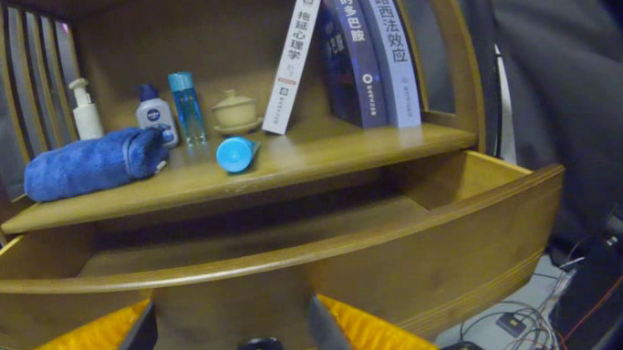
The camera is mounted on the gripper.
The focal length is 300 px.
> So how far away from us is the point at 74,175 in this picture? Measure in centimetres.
24.1cm
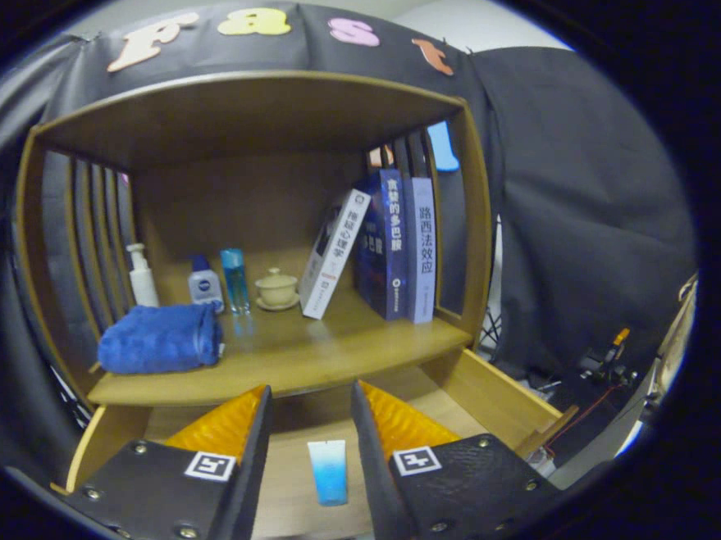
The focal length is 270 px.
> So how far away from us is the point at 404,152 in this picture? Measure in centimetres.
44.1cm
